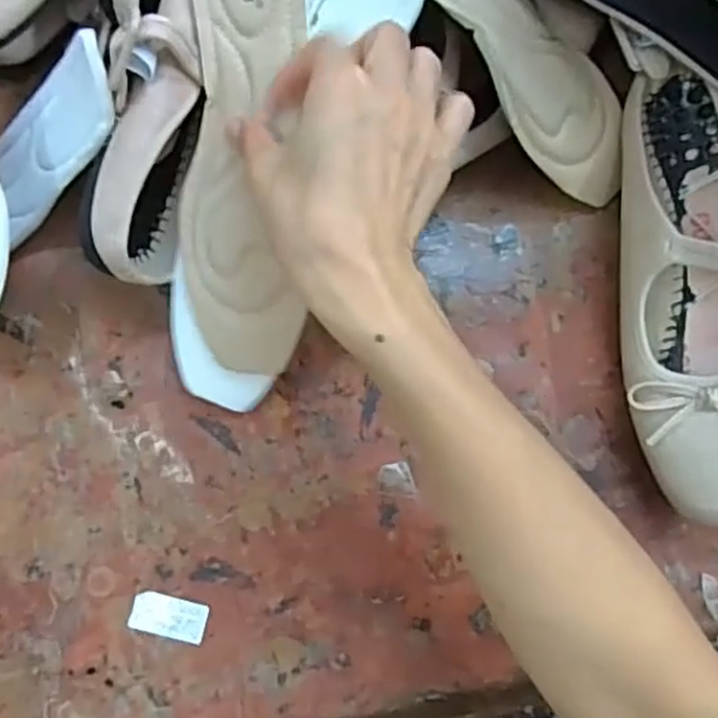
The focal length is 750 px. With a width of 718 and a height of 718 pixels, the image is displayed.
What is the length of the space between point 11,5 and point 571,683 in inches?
15.52

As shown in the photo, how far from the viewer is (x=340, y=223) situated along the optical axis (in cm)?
29.8

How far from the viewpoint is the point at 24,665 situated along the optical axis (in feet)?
1.288

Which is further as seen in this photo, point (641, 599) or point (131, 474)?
point (131, 474)

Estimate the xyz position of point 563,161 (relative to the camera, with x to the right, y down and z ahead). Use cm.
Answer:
(11.2, -10.9, 42.0)

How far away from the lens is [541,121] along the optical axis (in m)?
0.402

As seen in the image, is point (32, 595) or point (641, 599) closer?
point (641, 599)

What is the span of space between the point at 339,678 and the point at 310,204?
25.5cm

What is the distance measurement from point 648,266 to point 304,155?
20.6 centimetres

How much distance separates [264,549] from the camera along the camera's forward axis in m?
0.407

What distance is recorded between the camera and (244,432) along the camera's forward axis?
1.352 feet

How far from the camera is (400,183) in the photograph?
312 mm

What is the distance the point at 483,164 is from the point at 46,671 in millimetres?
375

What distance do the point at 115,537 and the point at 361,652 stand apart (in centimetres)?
14.8

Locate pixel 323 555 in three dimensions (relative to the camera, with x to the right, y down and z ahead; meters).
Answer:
(-0.020, 0.107, 0.406)

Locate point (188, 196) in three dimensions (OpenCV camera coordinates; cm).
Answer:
(-8.7, -8.3, 37.9)

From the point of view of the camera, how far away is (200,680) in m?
0.396

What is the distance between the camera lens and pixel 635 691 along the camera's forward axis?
11.37 inches

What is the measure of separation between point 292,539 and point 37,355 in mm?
180

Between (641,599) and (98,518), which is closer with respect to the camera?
(641,599)

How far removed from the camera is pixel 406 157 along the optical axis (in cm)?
31.3

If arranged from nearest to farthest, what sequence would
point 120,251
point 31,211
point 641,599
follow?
1. point 641,599
2. point 120,251
3. point 31,211

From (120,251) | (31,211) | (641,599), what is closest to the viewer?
(641,599)
